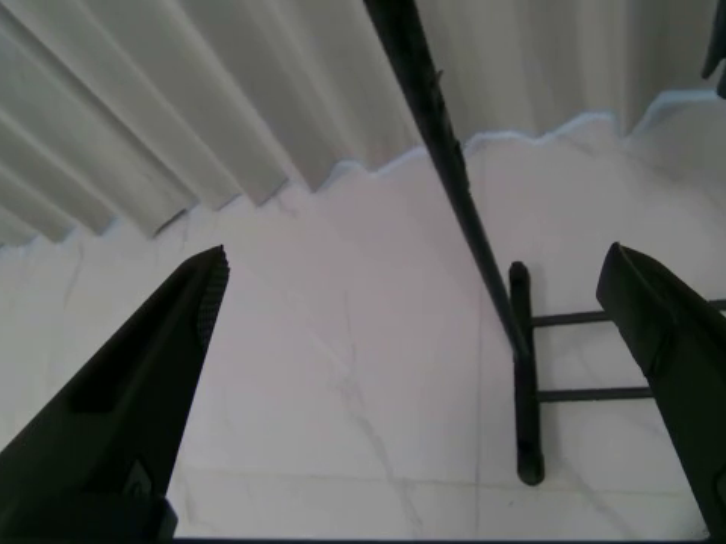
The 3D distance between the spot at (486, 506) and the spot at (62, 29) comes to 128.2 cm.
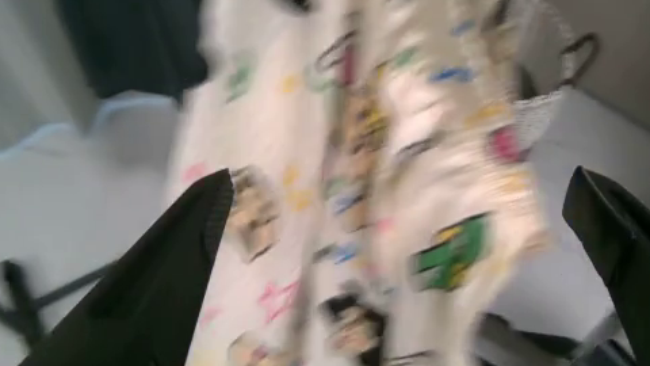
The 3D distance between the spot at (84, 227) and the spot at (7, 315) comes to 30.2 cm.
